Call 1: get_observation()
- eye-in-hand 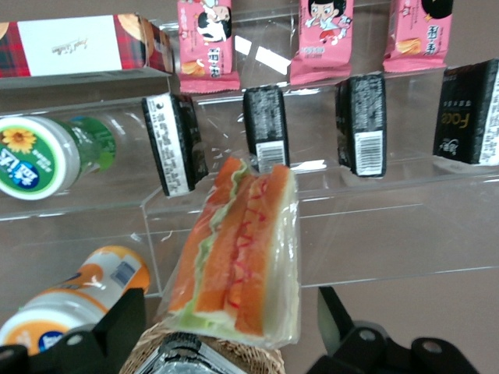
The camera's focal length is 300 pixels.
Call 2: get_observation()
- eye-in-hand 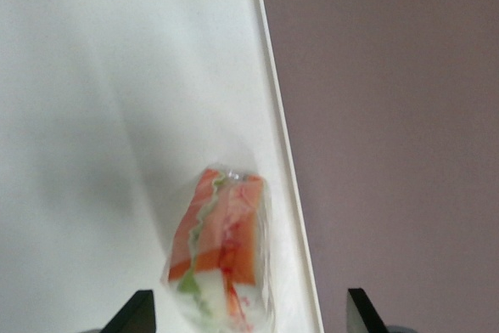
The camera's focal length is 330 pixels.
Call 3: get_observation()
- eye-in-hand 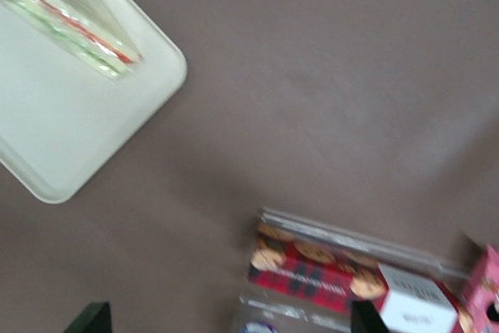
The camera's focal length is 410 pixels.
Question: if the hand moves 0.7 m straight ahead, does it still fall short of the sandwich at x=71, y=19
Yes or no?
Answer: no

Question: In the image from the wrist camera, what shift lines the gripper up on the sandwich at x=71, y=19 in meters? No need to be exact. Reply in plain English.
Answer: The move is 0.21 m left and 0.18 m up.

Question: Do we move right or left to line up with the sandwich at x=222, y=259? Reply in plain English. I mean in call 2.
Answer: Hmm, left.

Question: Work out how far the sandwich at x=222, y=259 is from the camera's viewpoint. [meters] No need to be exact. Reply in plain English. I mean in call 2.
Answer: 0.16 m.

